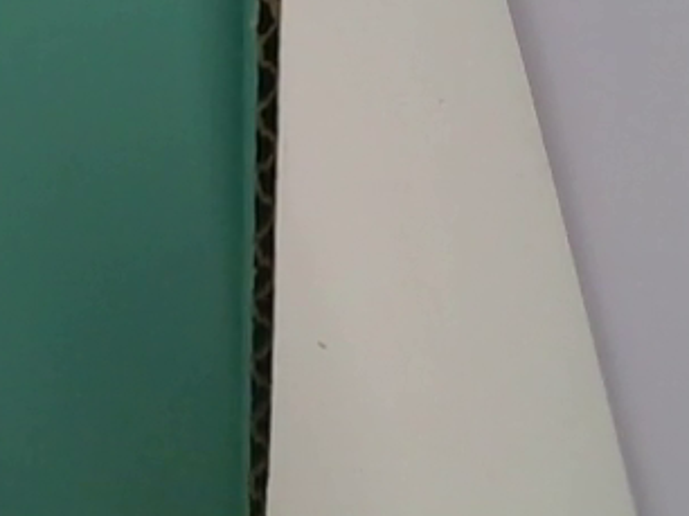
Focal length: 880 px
A string stretched from the point at <408, 82> to the point at <458, 330> would measure 12.1 centimeters.
A string stretched from the point at <455, 348> to the point at <458, 429> would measure 3.8 centimeters.
A string stretched from the point at <332, 109> to the point at <579, 197> would measure 23.2 centimeters.
Looking through the camera, the point at <606, 334> is about 56.5 centimeters away.
In the depth comparison of the point at <579, 197> and the point at <408, 82>, the closer one is the point at <408, 82>.
The point at <332, 109> lies at roughly 37.1 centimeters from the camera.
